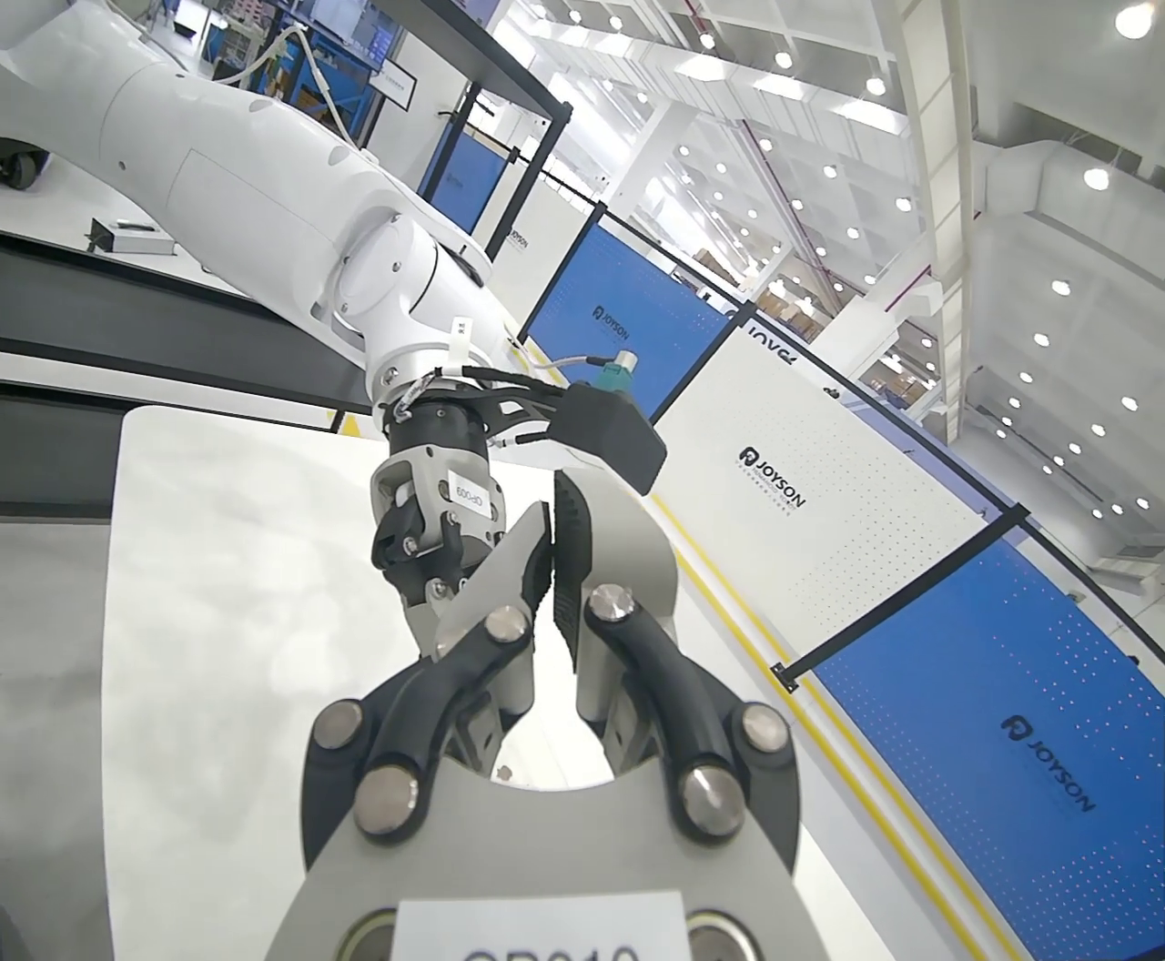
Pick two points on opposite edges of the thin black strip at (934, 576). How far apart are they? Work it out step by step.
Real size ≈ 98.6 cm
Endpoints: (780, 680), (1028, 513)
Apparent size = √((1028 − 780)² + (680 − 513)²) = 299 px
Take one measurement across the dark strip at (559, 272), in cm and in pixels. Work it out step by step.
Real size ≈ 70.7 cm
Endpoints: (518, 340), (603, 203)
Apparent size = √((603 − 518)² + (340 − 203)²) = 161 px
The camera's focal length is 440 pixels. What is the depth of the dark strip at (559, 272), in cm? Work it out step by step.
Depth = focal length × real size ÷ apparent size = 440 × 70.7 ÷ 161 = 193.2 cm
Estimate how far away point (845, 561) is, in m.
1.54
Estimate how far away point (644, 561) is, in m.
0.10
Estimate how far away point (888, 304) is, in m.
4.15
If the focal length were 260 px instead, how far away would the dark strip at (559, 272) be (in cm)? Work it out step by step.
Depth = focal length × real size ÷ apparent size = 260 × 70.7 ÷ 161 = 114.2 cm
